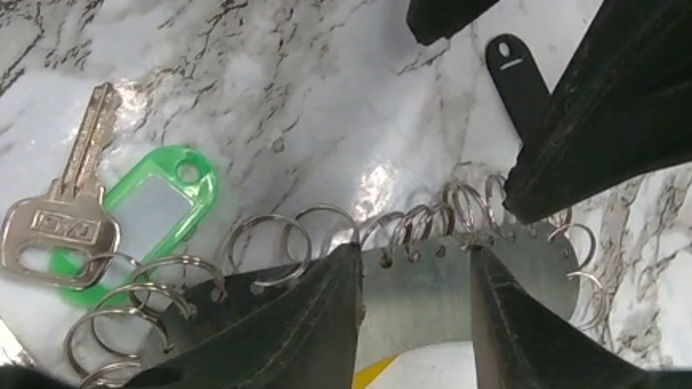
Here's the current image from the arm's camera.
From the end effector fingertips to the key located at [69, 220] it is 8.8 centimeters.
